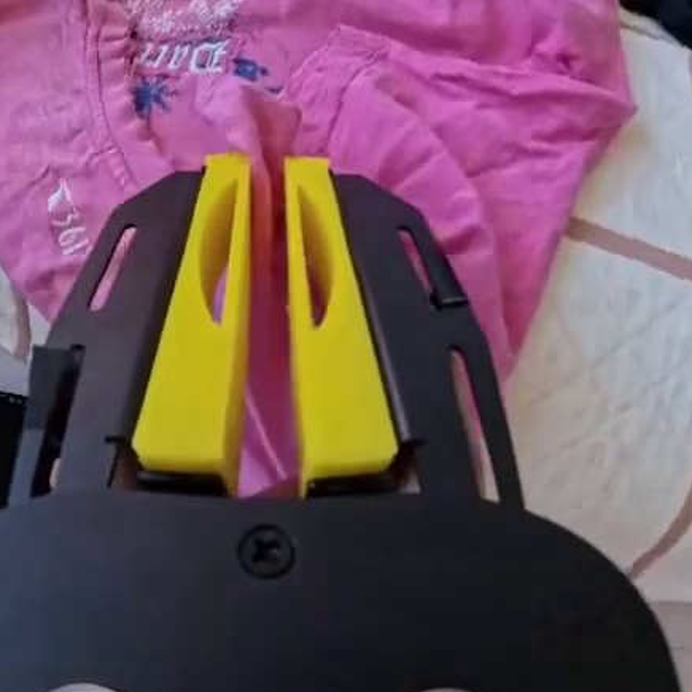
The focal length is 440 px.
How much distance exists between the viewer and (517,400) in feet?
0.638

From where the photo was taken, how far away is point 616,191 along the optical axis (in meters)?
0.213

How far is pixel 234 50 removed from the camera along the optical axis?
0.208 meters

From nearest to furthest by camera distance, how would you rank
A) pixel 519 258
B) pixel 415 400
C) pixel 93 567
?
pixel 93 567
pixel 415 400
pixel 519 258

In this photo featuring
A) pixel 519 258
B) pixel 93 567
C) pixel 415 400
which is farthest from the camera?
pixel 519 258

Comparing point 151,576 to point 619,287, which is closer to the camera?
point 151,576

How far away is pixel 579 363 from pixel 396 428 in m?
0.160

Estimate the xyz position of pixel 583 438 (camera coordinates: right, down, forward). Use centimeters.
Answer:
(10.8, 4.7, 19.4)

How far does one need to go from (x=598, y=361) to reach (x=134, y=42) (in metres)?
0.318

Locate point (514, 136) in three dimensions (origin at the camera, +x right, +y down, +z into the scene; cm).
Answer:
(9.2, -10.3, 20.8)

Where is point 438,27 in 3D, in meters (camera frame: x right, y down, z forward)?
(0.059, -0.174, 0.206)

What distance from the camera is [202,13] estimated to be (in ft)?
0.687

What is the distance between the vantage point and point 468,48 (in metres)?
0.211

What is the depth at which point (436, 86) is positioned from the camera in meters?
0.209

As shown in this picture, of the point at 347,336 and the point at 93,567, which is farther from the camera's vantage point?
the point at 347,336

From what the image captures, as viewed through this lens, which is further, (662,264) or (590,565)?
(662,264)

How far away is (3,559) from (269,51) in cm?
25.5

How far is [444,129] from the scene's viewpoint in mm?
207

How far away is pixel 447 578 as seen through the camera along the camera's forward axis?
5.4 cm

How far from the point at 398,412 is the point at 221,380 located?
2.9 centimetres

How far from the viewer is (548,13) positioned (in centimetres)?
20.2

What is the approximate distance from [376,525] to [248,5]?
0.913 ft
